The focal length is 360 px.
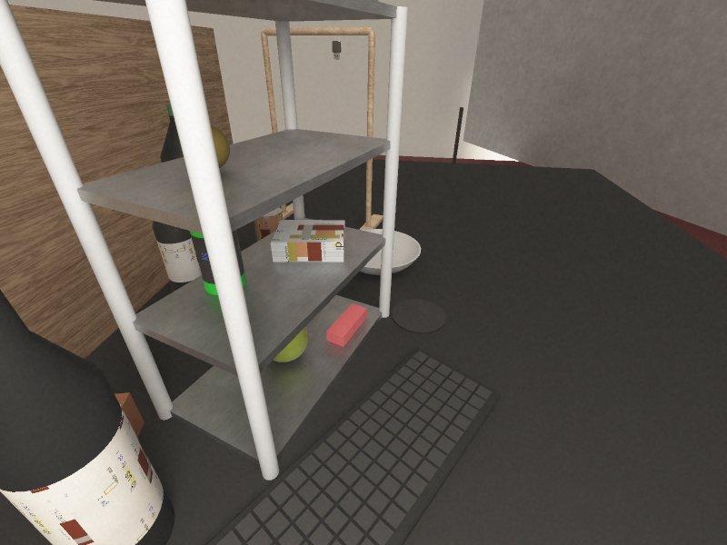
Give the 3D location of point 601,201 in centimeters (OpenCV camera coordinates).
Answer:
(73.5, -22.1, 110.8)

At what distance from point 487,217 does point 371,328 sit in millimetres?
581

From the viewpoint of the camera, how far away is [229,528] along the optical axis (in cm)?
32.7

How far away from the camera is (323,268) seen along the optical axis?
1.502 ft

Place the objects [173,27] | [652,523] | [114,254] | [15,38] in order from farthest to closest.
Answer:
1. [114,254]
2. [652,523]
3. [15,38]
4. [173,27]

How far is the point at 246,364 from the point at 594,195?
124.3 centimetres

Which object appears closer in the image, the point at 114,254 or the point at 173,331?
the point at 173,331

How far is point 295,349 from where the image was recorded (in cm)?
48.1

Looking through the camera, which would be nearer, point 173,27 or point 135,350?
point 173,27

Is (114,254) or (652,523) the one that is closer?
(652,523)

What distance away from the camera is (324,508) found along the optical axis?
0.339 m

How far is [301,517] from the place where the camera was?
333 mm

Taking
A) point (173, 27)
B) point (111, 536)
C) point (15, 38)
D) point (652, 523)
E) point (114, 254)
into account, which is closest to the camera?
point (173, 27)

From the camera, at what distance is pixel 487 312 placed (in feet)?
2.058

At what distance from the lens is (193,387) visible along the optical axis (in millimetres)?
467

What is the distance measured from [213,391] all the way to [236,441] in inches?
3.44

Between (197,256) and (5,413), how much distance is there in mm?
209

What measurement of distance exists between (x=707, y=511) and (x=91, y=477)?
547 millimetres

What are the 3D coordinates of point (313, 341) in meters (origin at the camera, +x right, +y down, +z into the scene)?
(-0.077, 0.104, 0.545)

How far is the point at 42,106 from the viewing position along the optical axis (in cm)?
25.9

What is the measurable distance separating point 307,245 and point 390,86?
0.712ft

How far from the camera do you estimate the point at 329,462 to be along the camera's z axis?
1.237 ft

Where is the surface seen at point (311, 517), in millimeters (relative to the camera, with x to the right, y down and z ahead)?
(-49, 227, 333)
